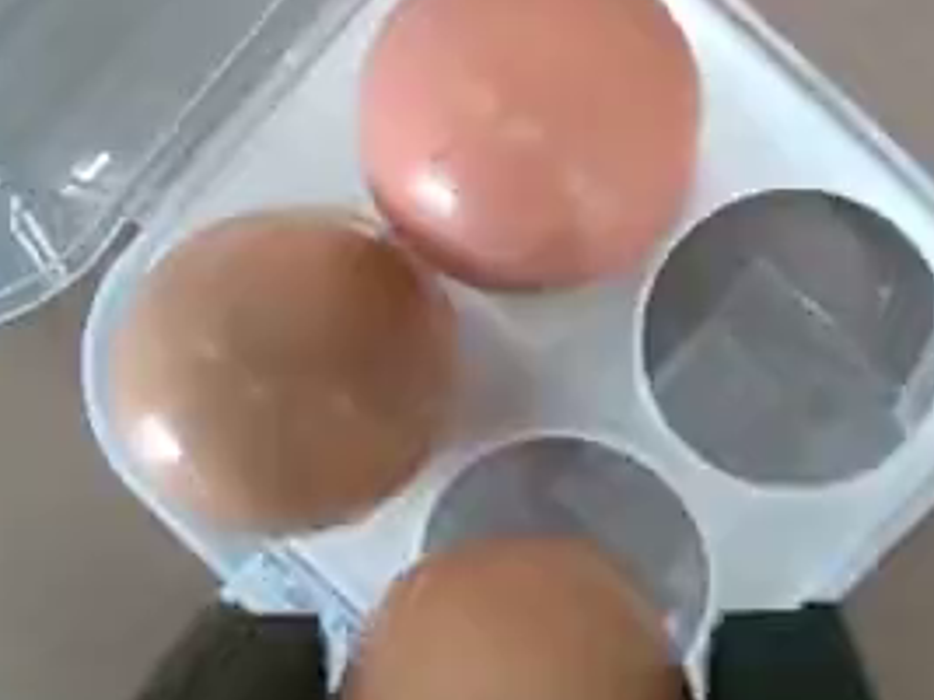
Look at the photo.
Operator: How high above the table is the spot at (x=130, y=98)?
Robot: 34 mm
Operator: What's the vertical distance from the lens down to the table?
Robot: 209 mm
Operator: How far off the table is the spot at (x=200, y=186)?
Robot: 32 mm
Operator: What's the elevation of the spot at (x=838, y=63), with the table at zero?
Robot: 0 mm
